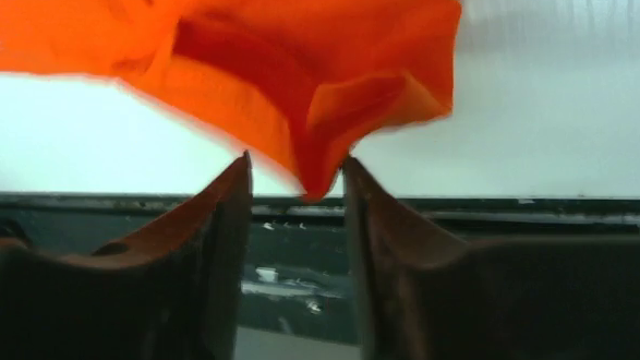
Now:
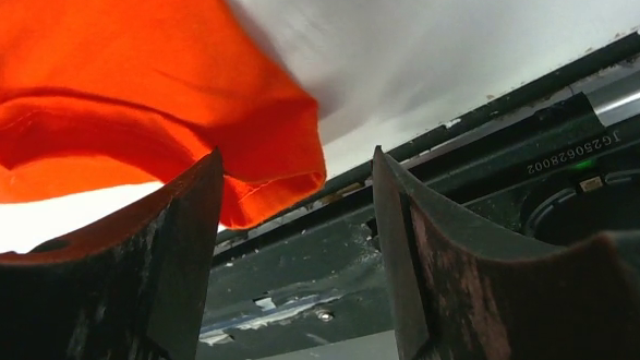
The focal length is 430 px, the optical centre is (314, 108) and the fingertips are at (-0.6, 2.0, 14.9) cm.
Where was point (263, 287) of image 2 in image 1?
[279, 259]
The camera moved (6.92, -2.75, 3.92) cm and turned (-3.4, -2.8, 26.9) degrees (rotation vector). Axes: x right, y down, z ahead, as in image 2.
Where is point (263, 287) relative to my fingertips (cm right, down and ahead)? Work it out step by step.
In image 1: (279, 259)
Lens distortion: small
With the camera's turn undone = (279, 259) rotated by (3.4, 2.8, -26.9) degrees = (365, 227)
Parallax in x = 365 − 263 = 102 px
Pixels from centre = 365 − 314 = 51 px
Depth = (focal length × move right − pixels from centre × move ahead) ÷ parallax = (430 × 6.92 − 51 × 3.92) ÷ 102 = (2975.6 − 199.92) ÷ 102 = 2775.68 ÷ 102 = 27.2 cm
Right of the camera = (x − centre x) × depth ÷ focal length = (263 − 314) × 27.2 ÷ 430 = -3.2 cm
Down from the camera = (y − centre y) × depth ÷ focal length = (287 − 108) × 27.2 ÷ 430 = 11.3 cm
Offset = (right, down, depth) − fingertips = (-3.2, 11.3, 27.2) − (-0.6, 2.0, 14.9) = (-2.6, 9.3, 12.3) cm
Would the fingertips close on that exact spot? no
